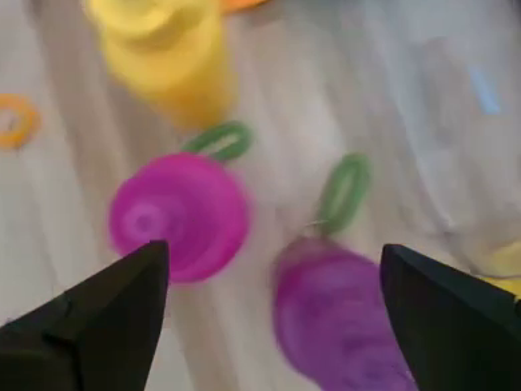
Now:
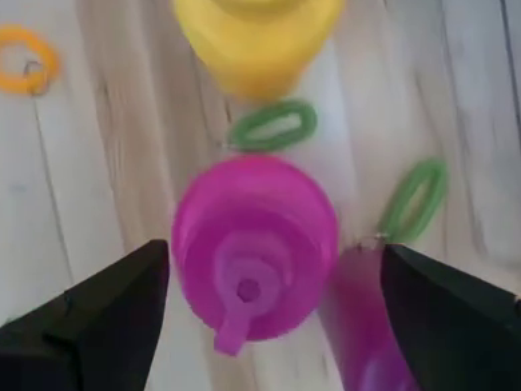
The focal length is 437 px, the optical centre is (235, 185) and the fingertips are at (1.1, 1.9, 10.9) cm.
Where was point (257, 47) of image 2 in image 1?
[160, 72]
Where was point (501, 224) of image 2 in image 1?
[423, 201]
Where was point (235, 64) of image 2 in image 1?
[149, 92]
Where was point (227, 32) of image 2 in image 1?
[136, 68]
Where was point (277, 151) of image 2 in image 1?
[220, 164]
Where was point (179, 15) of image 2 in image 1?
[108, 64]
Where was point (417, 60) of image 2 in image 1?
[327, 77]
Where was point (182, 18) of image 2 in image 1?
[110, 65]
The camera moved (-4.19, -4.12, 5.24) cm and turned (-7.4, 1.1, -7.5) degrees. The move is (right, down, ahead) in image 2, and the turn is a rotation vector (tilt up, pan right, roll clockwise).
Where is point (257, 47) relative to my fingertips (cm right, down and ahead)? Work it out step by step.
In image 1: (160, 72)
Lens distortion: small
Corrected for the turn = (160, 72) rotated by (7.4, -1.1, 7.5) degrees = (168, -1)
Shift in x = 168 - 257 = -89 px
Pixels from centre = 168 - 235 = -67 px
Depth = (focal length * move right - pixels from centre * move ahead) / shift = (437 * (-4.19) - (-67) * 5.24) / (-89) = (-1831.03 - (-351.08)) / (-89) = -1479.95 / (-89) = 16.6 cm
Right of the camera = (x - centre x) * depth / focal length = (257 - 235) * 16.6 / 437 = 0.8 cm
Down from the camera = (y - centre y) * depth / focal length = (47 - 185) * 16.6 / 437 = -5.2 cm
From the fingertips = (right, down, depth) - fingertips = (0.8, -5.2, 16.6) - (1.1, 1.9, 10.9) = (-0.3, -7.1, 5.7) cm
Between the fingers? no
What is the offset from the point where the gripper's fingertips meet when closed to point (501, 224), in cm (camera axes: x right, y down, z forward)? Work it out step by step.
In image 1: (423, 201)
Lens distortion: small
Corrected for the turn = (423, 201) rotated by (7.4, -1.1, 7.5) degrees = (413, 168)
Shift in x = 413 - 501 = -88 px
Pixels from centre = 413 - 235 = 178 px
Depth = (focal length * move right - pixels from centre * move ahead) / shift = (437 * (-4.19) - 178 * 5.24) / (-88) = (-1831.03 - 932.72) / (-88) = -2763.75 / (-88) = 31.4 cm
Right of the camera ≈ 19.3 cm
Down from the camera ≈ 2.8 cm
From the fingertips = (right, down, depth) - fingertips = (19.3, 2.8, 31.4) - (1.1, 1.9, 10.9) = (18.2, 0.9, 20.5) cm
Between the fingers? no
